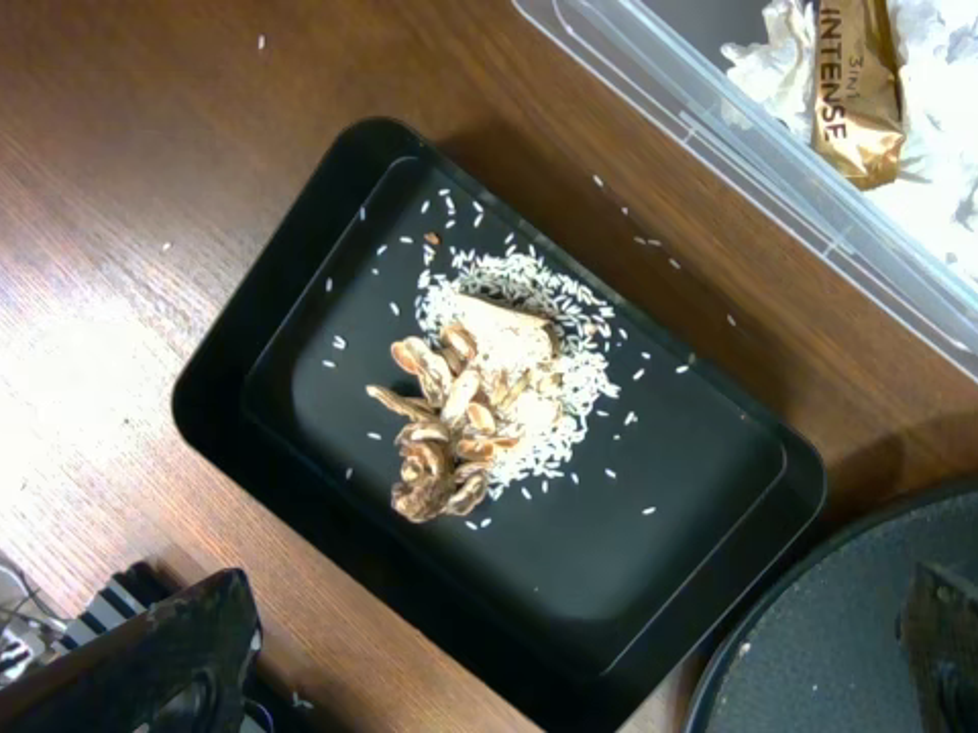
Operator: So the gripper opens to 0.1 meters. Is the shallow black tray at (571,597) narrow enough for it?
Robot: no
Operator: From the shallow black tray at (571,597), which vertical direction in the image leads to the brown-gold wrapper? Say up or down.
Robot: up
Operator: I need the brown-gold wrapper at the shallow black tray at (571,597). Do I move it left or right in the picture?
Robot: left
